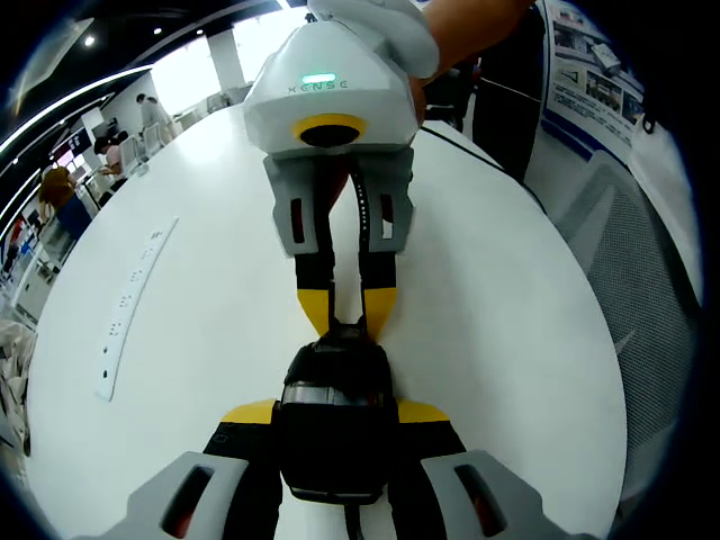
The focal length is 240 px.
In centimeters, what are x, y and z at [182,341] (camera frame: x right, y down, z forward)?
(-15.3, 5.4, 18.4)

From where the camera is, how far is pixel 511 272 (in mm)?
200

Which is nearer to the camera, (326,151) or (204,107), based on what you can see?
(326,151)

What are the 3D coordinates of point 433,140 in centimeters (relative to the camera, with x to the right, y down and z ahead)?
(18.4, -29.8, 40.6)

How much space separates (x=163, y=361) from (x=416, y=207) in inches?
12.61

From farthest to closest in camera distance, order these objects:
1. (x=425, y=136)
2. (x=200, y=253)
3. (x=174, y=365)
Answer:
(x=425, y=136) > (x=200, y=253) > (x=174, y=365)

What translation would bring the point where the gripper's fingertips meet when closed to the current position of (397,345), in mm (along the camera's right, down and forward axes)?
(36, -13, 55)

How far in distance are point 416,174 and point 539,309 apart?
0.804 feet

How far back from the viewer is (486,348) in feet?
0.53

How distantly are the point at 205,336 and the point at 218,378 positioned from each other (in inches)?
1.72

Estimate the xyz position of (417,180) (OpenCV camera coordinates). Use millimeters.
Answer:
(102, -145, 302)

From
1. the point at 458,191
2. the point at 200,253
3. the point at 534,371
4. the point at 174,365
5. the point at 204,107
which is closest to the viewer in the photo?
the point at 534,371

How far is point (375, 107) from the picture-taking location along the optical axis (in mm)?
64

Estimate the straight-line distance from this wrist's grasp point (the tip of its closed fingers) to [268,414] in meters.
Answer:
0.05

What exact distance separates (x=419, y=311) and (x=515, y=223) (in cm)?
19.7

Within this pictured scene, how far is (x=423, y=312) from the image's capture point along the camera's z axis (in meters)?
0.19

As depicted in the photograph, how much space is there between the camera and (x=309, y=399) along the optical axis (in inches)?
2.94

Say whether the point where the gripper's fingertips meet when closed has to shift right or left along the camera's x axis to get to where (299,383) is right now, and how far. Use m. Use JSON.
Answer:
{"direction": "left", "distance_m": 0.020}

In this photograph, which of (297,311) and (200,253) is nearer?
(297,311)

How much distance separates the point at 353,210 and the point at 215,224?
18.6cm

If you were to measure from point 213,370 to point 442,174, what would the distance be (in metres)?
0.38

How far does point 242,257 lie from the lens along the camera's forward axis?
24.0cm

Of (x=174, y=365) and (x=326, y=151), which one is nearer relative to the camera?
(x=326, y=151)

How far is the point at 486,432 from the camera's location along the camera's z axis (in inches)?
4.85

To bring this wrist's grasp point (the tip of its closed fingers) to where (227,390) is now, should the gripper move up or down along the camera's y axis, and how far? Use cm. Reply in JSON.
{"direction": "down", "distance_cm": 2.5}

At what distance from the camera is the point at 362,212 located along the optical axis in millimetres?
139

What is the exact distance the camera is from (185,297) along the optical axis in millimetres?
215
